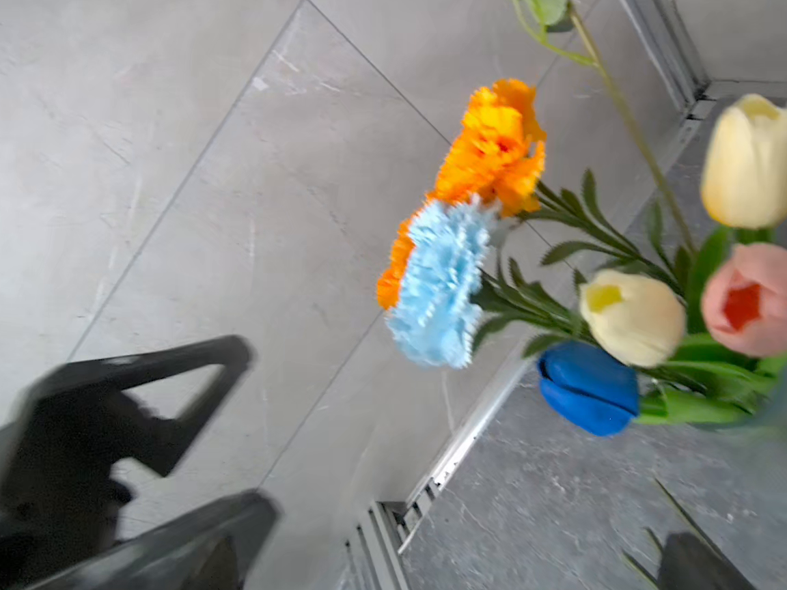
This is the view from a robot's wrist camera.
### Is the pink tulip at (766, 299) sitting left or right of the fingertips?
Right.

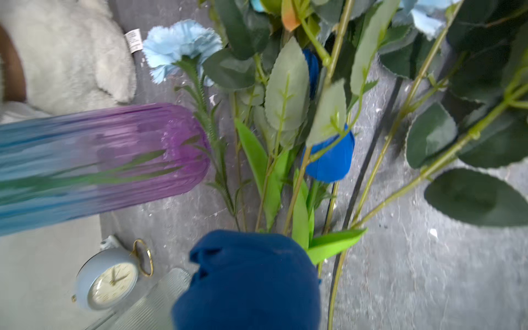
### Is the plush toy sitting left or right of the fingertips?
Left.

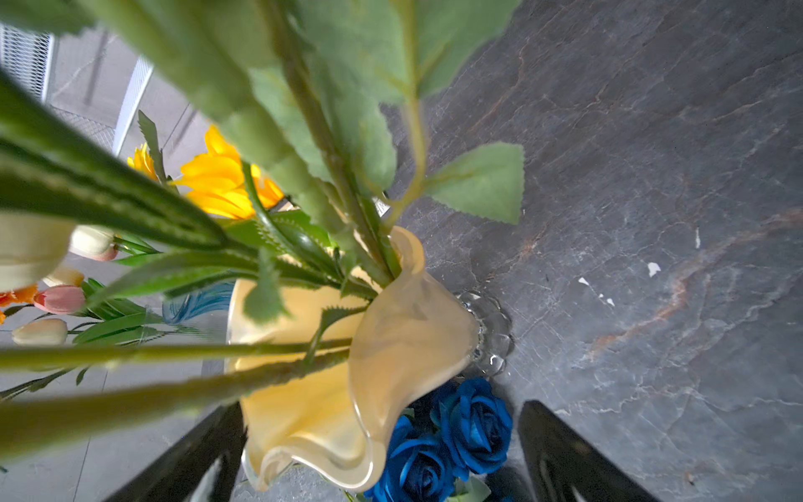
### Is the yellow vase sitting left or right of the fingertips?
Left.

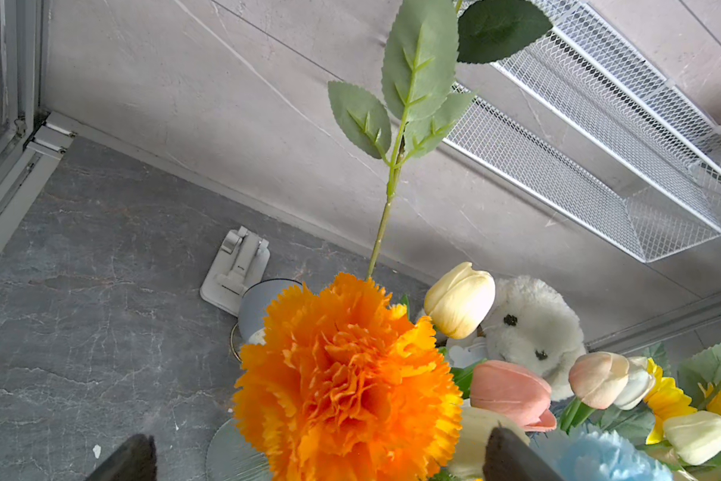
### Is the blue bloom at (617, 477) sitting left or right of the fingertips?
Right.

